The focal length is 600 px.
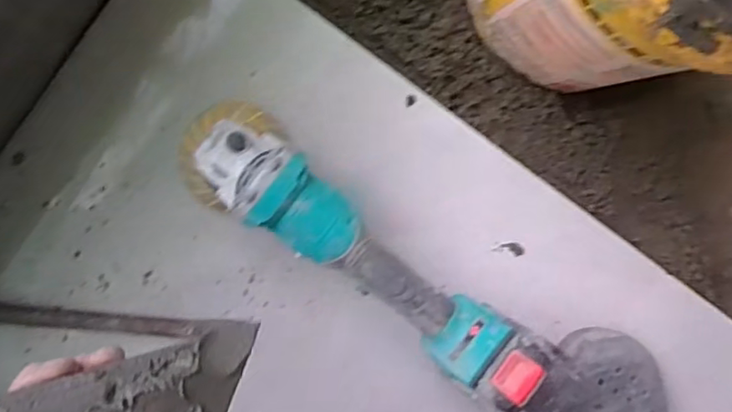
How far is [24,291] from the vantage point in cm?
50.7

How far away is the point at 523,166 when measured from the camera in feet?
1.917

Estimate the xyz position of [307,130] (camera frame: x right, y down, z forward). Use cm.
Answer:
(-5.2, -6.6, 53.8)

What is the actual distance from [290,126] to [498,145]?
20.2 centimetres

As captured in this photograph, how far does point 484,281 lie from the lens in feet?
1.907

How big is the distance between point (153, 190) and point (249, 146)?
115mm

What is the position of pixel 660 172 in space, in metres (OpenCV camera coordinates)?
(0.303, -0.034, 0.623)

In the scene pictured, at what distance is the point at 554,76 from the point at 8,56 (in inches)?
17.46

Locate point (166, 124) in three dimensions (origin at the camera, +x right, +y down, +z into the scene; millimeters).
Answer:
(-175, -71, 531)

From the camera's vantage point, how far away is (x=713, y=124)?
0.658 metres

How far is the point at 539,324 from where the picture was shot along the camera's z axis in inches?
23.32

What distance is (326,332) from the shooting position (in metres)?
0.572

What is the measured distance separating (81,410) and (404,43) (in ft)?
1.384

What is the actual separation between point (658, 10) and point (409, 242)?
10.95 inches

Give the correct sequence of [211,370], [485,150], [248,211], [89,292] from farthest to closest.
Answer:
[485,150] > [89,292] > [248,211] > [211,370]

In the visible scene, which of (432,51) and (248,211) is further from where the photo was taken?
(432,51)

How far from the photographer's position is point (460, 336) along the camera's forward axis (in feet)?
1.589

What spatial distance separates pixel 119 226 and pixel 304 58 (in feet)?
0.736

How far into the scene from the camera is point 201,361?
322 mm

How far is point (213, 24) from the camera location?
0.548m

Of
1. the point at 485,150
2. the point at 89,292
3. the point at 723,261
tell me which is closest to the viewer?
the point at 89,292

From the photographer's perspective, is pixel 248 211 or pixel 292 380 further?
pixel 292 380

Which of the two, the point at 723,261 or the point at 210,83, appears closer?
the point at 210,83
